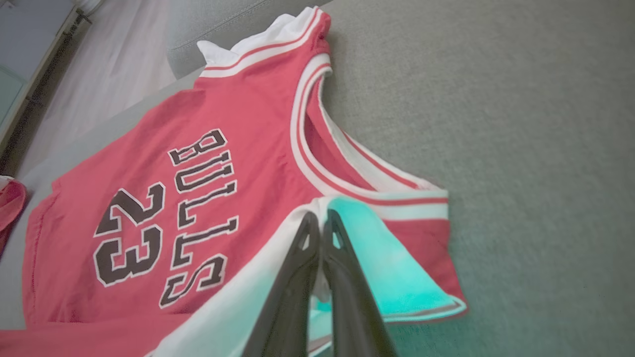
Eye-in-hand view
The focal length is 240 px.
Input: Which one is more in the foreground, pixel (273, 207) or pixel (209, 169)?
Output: pixel (273, 207)
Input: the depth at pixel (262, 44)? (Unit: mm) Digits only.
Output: 240
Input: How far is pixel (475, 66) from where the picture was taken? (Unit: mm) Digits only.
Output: 170
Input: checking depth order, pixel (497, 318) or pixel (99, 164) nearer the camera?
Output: pixel (497, 318)
